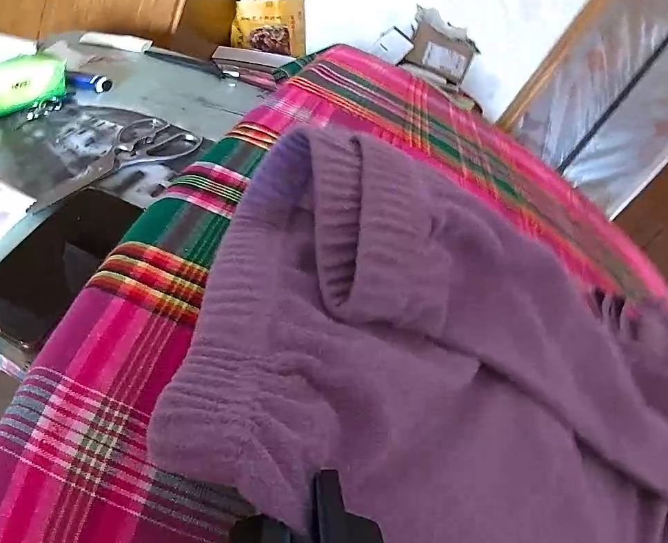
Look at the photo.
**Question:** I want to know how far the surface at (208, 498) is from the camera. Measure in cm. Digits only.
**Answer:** 11.3

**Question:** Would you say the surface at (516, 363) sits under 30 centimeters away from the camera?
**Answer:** yes

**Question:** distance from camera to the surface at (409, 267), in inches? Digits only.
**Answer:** 6.2

